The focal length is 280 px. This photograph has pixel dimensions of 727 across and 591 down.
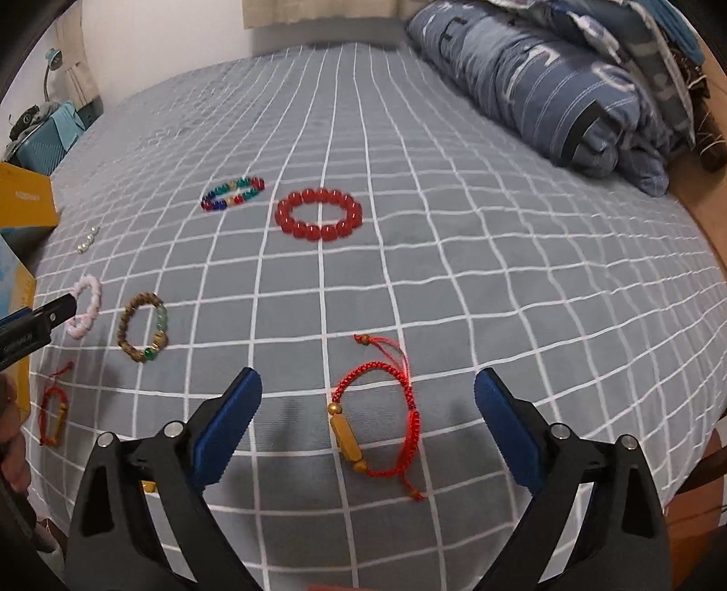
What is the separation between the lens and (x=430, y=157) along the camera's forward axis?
0.313 m

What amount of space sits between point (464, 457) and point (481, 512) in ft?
0.126

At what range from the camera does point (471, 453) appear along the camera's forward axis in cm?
13.9

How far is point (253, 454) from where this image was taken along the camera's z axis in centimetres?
13.4

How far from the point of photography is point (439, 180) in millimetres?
279

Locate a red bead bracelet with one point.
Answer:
(318, 214)

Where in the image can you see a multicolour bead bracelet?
(233,193)

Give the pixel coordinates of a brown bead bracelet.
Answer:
(143, 328)

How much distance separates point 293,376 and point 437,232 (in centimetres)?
16.5

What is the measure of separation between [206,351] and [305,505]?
0.395 feet

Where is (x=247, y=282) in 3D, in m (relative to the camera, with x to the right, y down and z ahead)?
(-0.095, -0.010, 0.202)

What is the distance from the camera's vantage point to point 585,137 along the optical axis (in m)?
0.259

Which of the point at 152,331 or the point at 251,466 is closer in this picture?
the point at 251,466

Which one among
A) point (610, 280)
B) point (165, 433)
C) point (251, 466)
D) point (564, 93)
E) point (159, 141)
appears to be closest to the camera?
point (165, 433)

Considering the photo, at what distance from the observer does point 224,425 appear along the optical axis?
0.077 m

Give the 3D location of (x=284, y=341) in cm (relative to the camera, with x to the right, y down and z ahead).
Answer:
(-5.7, 3.0, 17.7)

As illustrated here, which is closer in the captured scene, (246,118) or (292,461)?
(292,461)

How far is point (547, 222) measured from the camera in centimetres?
24.4

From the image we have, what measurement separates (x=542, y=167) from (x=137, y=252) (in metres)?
0.532

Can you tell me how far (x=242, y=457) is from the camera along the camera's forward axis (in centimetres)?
13.2
